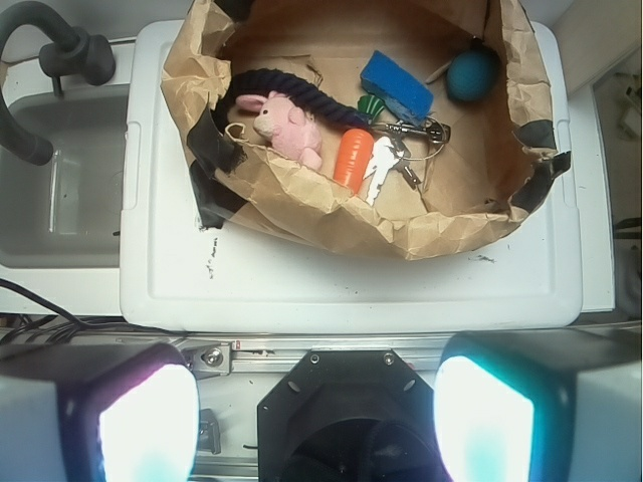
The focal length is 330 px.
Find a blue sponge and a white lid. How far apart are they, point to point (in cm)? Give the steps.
Blue sponge: at (397, 84), depth: about 27.9 cm
White lid: at (342, 282), depth: about 28.4 cm
Offset across the image: about 17.6 cm
Depth offset = 28.4 - 27.9 = 0.5 cm
Distance = sqrt(offset across the image^2 + depth offset^2) = sqrt(17.6^2 + 0.5^2) = 17.6 cm
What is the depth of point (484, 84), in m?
0.264
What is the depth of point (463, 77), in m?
0.269
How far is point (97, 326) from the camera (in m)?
0.304
